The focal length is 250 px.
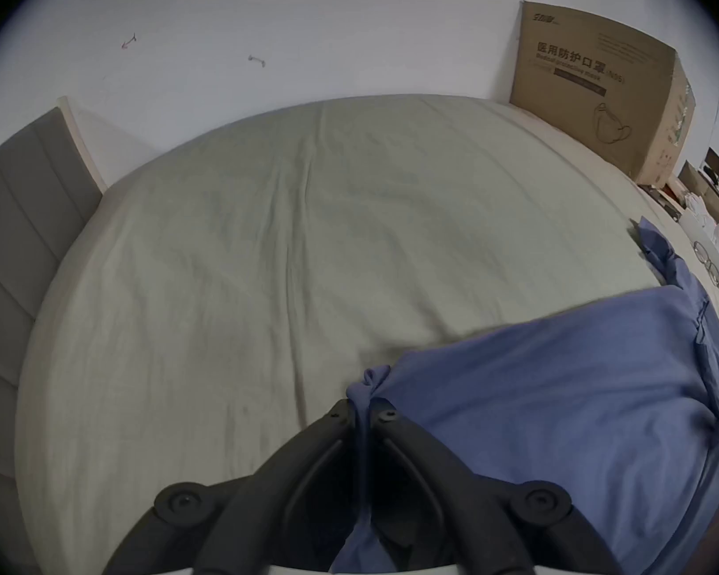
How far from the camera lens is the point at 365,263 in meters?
0.19

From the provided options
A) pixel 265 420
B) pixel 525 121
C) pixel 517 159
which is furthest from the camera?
pixel 525 121

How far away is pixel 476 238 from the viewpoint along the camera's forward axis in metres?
0.20

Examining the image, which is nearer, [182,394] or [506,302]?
[182,394]

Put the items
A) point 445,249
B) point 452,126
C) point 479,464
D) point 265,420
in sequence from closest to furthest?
1. point 479,464
2. point 265,420
3. point 445,249
4. point 452,126

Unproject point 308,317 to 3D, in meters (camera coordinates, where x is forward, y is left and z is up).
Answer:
(0.163, 0.034, -0.020)

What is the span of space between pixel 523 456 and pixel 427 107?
26.81 inches

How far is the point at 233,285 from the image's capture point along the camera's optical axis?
0.18m

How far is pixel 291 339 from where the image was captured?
0.15 meters

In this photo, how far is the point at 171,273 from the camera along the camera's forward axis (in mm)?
199

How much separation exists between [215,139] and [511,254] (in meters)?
0.64

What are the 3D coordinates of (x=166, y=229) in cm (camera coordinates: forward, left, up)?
(24.8, 24.1, 7.5)

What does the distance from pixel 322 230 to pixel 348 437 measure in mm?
173

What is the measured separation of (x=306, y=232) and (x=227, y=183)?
185mm

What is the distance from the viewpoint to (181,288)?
0.611 ft

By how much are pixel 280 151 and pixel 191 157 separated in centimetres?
25.1

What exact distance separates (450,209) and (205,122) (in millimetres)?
715

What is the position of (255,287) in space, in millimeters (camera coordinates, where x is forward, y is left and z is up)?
(181, 79, 0)

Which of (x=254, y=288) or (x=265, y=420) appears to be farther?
(x=254, y=288)

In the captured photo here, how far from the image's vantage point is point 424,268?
7.24 inches

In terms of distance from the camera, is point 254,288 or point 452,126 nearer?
point 254,288

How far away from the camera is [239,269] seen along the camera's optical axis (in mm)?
194

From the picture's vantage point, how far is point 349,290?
0.574ft
